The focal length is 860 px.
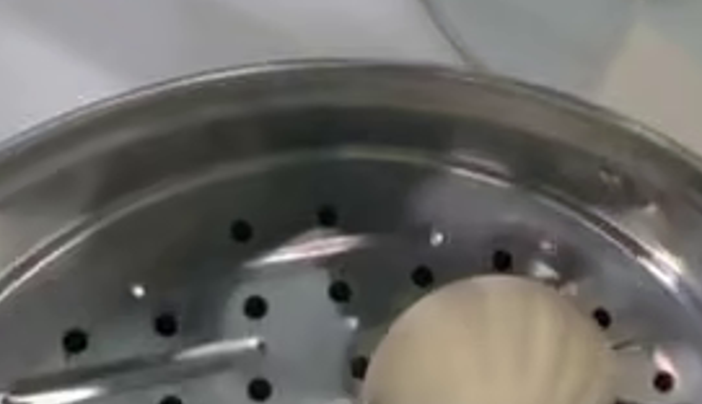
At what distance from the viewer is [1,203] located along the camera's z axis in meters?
0.224

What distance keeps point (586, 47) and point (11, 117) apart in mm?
271

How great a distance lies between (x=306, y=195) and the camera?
25.0 centimetres

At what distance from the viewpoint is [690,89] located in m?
0.422

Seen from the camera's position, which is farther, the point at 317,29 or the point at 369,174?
the point at 317,29

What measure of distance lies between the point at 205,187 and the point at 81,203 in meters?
0.032

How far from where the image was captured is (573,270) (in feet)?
0.785

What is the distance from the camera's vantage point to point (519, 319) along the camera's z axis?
228mm

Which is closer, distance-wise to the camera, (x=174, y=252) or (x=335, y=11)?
(x=174, y=252)

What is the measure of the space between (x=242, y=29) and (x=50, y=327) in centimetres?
20.6

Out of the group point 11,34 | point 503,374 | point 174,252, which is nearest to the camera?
point 503,374

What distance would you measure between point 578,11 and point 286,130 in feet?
0.797

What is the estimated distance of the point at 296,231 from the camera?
0.251 metres

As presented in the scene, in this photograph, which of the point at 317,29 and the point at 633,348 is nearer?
the point at 633,348

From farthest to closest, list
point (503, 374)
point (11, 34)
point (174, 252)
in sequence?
point (11, 34) > point (174, 252) > point (503, 374)

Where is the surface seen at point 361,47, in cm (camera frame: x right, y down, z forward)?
(0.6, -7.3, 41.6)

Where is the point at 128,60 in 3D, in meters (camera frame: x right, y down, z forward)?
(-0.099, -0.063, 0.410)

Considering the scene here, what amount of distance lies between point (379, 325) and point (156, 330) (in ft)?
0.205

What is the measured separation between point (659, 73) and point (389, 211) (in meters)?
0.236

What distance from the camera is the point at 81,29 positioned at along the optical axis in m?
0.411

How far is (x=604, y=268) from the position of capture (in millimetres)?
236

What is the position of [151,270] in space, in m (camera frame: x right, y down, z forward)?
(-0.055, 0.020, 0.249)

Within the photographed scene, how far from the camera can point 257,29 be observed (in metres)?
0.414
